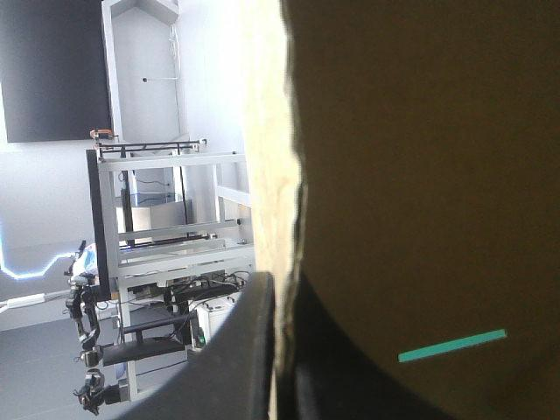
(1) Checking: how far is the point at (x=208, y=321) from the point at (x=309, y=289) (m)? Answer in a sentence.
Solution: Between the point at (x=208, y=321) and the point at (x=309, y=289), the distance is 2.40 metres.
(2) Quick one: depth of the point at (x=213, y=323) (m)? Tell me briefly.
Solution: The depth of the point at (x=213, y=323) is 2.38 metres.
(3) In this image, is the point at (x=24, y=79) over 2 metres away from the camera? Yes or no?
Solution: yes
(4) So how far is the point at (x=225, y=233) from the point at (x=213, y=323) (m)? Answer in a sentence.
Solution: The estimated distance from the point at (x=213, y=323) to the point at (x=225, y=233) is 1.47 metres.
(5) How far does the point at (x=96, y=83) sit from the point at (x=24, y=79) (m)? Answer in a sentence.
Solution: The vector from the point at (x=24, y=79) to the point at (x=96, y=83) has a length of 0.60 metres.
